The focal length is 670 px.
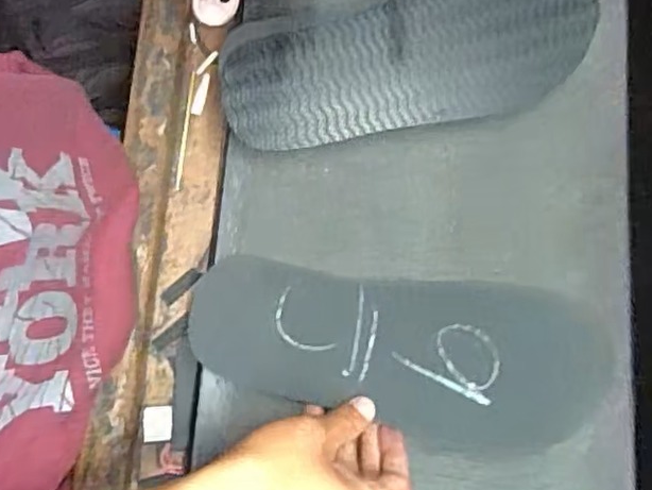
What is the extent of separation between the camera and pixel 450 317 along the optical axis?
1.621 ft

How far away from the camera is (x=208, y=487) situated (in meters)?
0.390

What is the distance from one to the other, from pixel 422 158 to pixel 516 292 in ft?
0.387

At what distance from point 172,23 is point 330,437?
34.1 centimetres

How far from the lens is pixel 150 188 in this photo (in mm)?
519

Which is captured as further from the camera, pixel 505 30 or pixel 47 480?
pixel 505 30

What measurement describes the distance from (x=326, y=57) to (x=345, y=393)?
0.787 feet

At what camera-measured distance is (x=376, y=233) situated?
1.674 ft

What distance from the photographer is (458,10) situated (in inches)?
19.70

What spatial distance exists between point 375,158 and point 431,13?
0.385ft

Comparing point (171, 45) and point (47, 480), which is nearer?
point (47, 480)

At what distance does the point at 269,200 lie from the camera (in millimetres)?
505

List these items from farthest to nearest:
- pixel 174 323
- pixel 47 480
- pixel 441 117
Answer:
pixel 174 323 → pixel 441 117 → pixel 47 480

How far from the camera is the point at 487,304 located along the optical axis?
19.59 inches

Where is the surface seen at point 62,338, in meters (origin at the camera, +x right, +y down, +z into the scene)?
(-0.165, 0.057, 0.417)

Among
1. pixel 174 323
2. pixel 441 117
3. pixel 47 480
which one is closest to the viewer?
pixel 47 480

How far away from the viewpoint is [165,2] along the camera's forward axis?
536 mm

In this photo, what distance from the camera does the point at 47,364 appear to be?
0.408 metres

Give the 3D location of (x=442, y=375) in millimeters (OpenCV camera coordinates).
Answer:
(78, 87, 481)

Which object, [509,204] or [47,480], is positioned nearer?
[47,480]

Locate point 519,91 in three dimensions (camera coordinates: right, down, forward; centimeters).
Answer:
(14.3, -11.5, 50.2)

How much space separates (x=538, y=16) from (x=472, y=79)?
7.1 centimetres

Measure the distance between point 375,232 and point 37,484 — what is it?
0.284 meters
